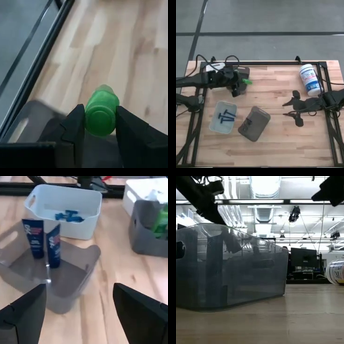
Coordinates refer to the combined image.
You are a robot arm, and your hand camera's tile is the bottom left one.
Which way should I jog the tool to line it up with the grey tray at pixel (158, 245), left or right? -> From what I can see, right.
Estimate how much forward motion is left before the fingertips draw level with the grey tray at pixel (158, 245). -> 282 mm from the fingertips.
